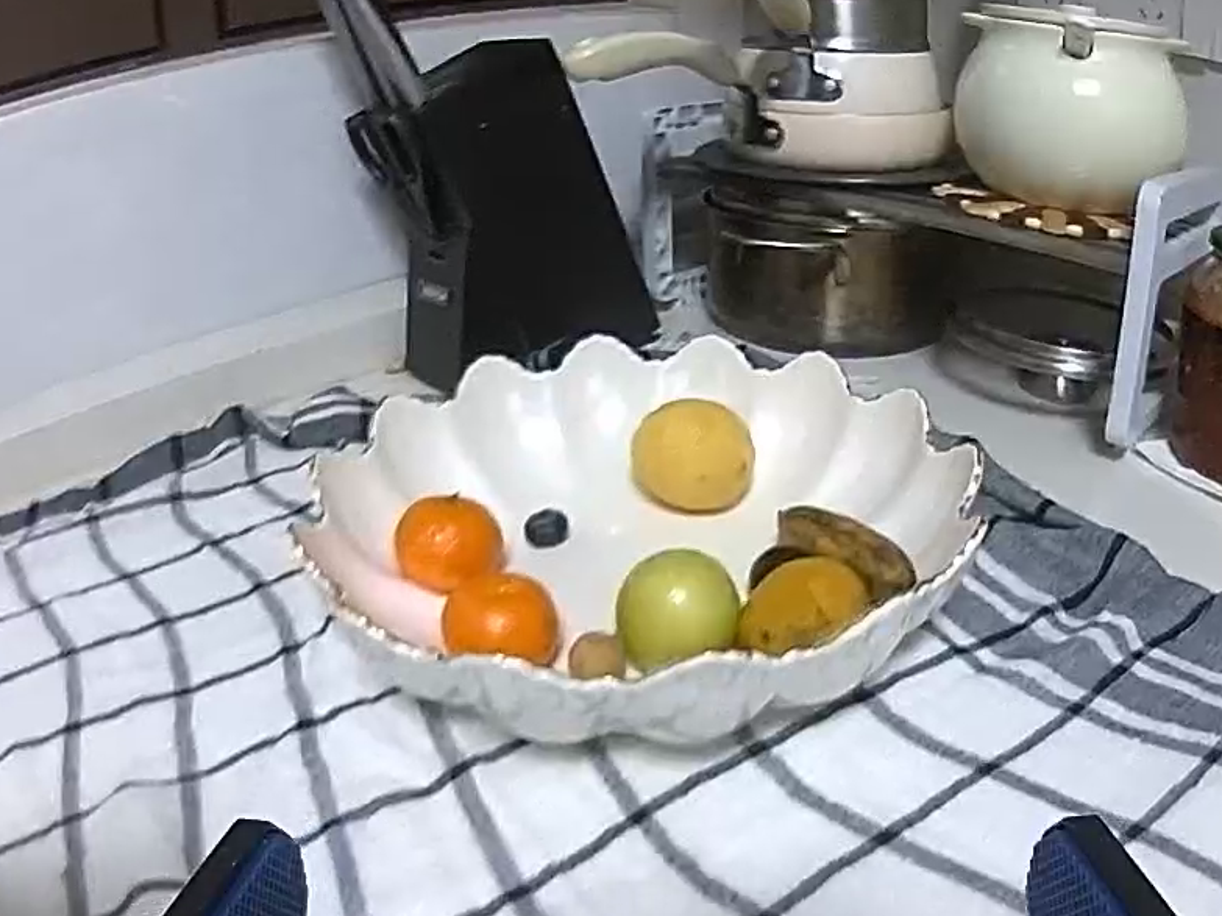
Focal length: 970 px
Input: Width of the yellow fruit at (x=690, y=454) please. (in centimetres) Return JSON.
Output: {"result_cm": 6}
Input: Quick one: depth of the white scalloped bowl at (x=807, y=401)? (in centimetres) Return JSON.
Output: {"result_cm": 49}
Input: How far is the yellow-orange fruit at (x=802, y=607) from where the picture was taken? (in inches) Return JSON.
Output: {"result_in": 13}
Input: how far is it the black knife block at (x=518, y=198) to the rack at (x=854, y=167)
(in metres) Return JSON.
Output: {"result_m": 0.23}
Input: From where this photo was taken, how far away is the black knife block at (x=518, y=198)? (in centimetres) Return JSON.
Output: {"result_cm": 58}
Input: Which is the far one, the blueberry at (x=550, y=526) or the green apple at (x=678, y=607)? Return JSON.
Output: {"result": "blueberry"}
